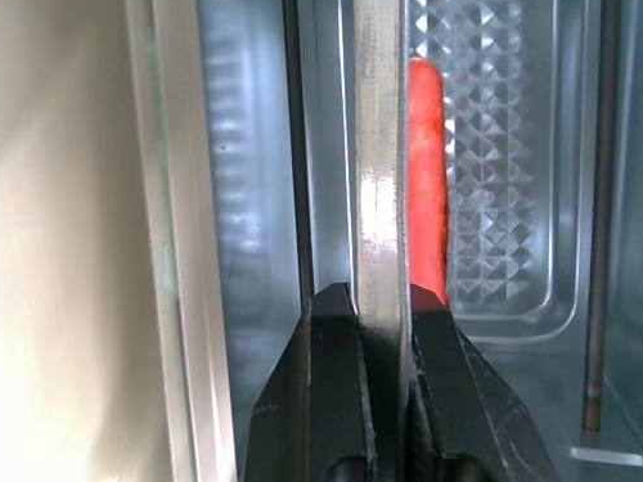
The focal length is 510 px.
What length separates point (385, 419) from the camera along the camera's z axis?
68mm

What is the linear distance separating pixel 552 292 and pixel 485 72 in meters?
0.117

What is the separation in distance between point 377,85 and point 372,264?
2.3 cm

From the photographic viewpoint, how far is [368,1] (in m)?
0.065

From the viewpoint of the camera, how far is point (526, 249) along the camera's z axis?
0.867 ft

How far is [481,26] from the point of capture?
9.83 inches

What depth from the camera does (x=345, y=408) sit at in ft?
0.199

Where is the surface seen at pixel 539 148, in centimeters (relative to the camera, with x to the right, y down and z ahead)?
(10.8, -4.6, 25.5)

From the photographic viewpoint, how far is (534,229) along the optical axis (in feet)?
0.858

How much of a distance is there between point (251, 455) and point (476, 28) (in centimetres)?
24.5

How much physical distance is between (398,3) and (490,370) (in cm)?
4.9

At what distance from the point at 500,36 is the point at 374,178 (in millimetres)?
222

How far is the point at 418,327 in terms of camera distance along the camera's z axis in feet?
0.234

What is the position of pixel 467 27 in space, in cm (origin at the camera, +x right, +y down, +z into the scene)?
(7.1, -10.4, 25.0)

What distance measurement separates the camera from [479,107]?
257 mm

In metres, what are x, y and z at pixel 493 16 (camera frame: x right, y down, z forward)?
(0.083, -0.109, 0.249)

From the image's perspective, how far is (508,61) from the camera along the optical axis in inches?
9.91
